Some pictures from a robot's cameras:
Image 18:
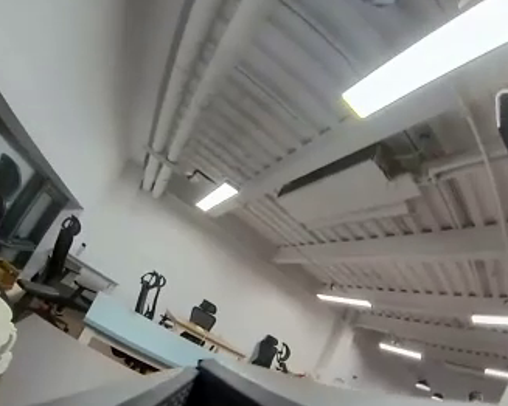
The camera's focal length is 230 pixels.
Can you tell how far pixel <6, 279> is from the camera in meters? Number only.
1.31
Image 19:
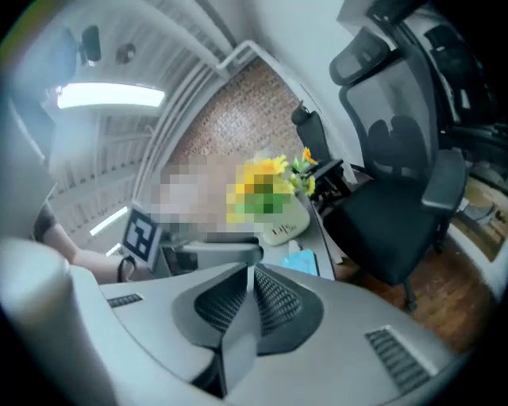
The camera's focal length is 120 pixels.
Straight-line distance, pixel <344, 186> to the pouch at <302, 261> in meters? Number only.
0.66
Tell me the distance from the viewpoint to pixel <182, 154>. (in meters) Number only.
2.14
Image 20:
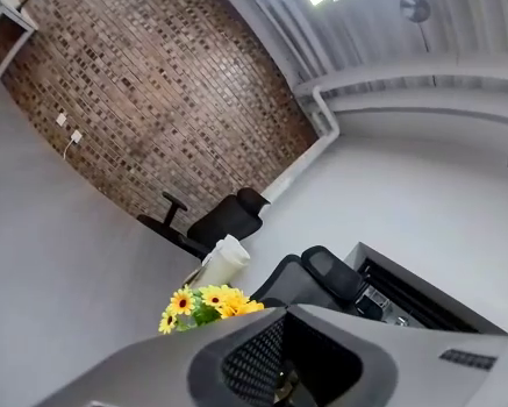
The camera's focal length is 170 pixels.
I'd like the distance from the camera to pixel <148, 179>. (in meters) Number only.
1.58
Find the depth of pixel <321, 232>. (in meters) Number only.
1.22
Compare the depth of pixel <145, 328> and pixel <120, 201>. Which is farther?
pixel <120, 201>
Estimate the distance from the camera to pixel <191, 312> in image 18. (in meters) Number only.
3.25
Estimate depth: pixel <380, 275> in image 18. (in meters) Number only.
3.81
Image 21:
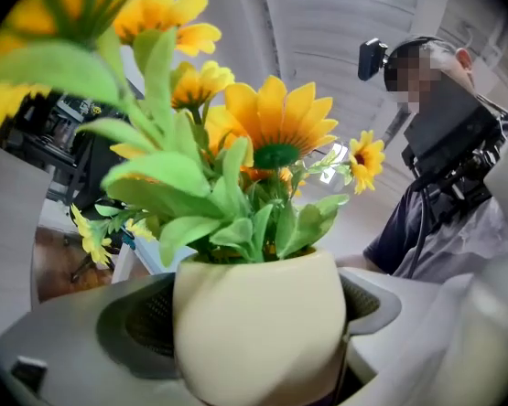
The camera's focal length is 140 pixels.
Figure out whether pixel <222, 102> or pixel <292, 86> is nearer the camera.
pixel <292, 86>
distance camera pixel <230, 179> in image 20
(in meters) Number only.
1.87
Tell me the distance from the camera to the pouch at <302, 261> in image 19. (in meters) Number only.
0.18
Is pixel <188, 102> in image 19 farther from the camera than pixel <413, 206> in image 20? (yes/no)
Yes.
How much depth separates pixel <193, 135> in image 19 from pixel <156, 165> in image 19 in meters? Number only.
0.42
